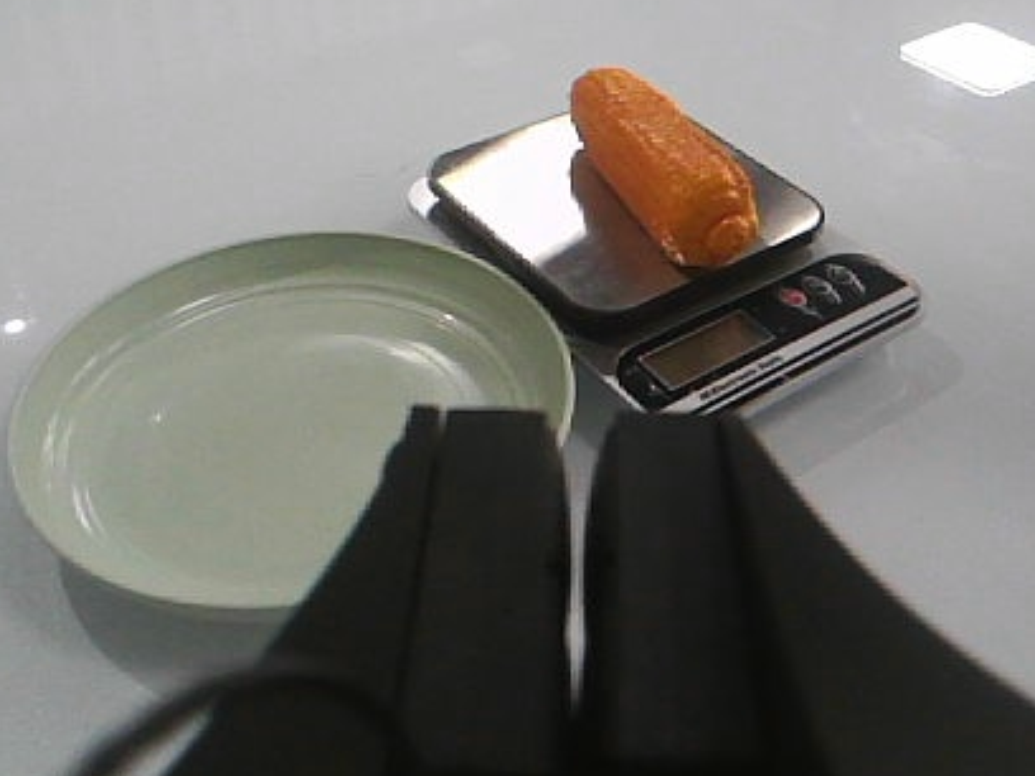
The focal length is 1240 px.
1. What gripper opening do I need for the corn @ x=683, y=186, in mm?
Around 43 millimetres across.
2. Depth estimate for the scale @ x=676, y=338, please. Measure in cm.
About 48.9 centimetres.
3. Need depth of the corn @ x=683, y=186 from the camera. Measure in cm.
That's 48.7 centimetres.
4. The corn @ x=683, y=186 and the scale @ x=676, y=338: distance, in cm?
Estimated: 6.0 centimetres.
